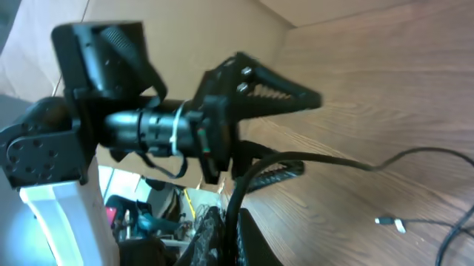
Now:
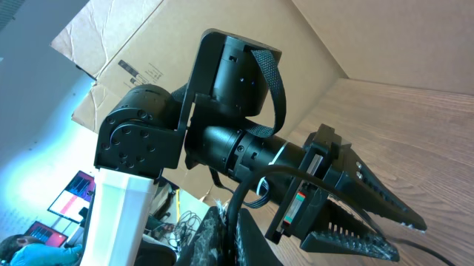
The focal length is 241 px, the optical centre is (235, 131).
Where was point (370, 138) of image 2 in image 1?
[328, 76]
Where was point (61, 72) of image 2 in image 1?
hidden
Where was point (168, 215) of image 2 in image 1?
[184, 215]
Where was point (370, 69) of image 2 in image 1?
[310, 11]
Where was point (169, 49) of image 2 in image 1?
hidden
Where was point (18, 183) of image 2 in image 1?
[28, 236]
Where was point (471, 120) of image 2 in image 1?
[405, 28]
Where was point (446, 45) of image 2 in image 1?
out of view
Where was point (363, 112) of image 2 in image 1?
[316, 55]
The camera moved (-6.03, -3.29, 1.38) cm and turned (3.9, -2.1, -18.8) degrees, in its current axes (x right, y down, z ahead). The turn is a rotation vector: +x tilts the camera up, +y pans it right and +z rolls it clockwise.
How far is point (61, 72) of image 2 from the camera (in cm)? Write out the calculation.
Match in image 1: hidden, so can't triangulate
Estimated depth: about 321.5 cm
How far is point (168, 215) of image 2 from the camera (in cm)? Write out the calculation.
Match in image 1: (184, 215)
Lens distortion: small
Without the rotation = (184, 215) rotated by (-3.9, 2.1, 18.8) degrees = (165, 213)
Parallax in x = 165 - 168 = -3 px, too small to triangulate
Estimated depth: about 354.9 cm
